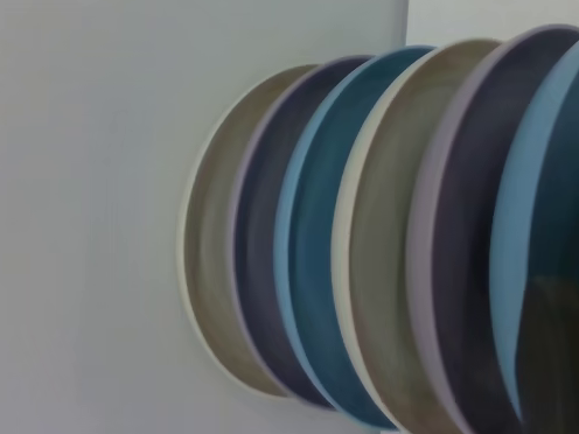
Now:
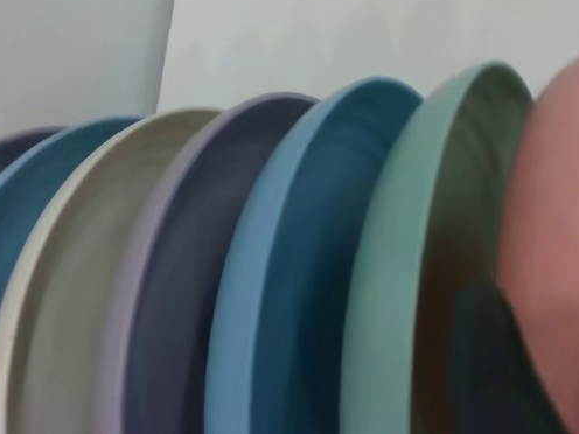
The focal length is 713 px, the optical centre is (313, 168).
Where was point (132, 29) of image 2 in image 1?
out of view
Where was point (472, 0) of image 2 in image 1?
out of view
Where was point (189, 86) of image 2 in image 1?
[438, 23]
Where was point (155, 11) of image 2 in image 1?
out of view
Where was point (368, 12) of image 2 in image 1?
out of view
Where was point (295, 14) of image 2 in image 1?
out of view
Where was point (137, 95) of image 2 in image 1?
[392, 38]
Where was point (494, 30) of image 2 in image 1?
out of view
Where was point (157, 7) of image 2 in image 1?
out of view
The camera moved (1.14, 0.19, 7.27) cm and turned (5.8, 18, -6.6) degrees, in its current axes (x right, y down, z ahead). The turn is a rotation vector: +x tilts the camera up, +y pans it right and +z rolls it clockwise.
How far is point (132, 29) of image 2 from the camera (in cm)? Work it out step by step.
Same point in image 1: out of view, so can't triangulate
Depth by eye: about 48.5 cm
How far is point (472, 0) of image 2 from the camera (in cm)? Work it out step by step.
Same point in image 1: out of view, so can't triangulate
Depth by eye: about 38.3 cm
